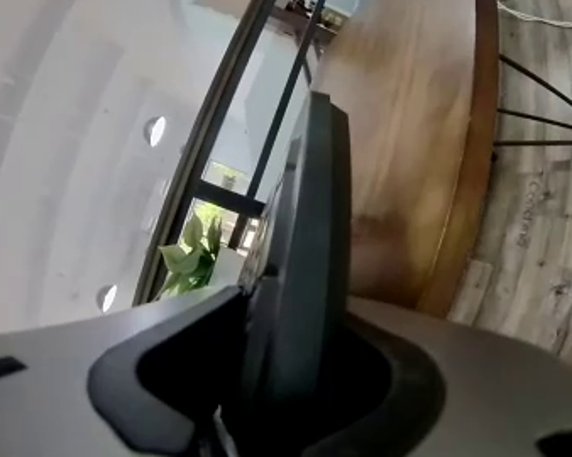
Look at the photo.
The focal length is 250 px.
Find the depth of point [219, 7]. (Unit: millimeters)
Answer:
2667 mm
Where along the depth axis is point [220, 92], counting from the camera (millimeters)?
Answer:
687 mm
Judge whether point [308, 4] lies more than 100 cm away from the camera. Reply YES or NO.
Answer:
YES
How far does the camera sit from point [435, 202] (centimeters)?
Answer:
14.8 cm
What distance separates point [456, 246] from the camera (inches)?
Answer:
5.4 in
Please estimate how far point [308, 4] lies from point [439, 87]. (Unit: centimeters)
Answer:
442.1 cm
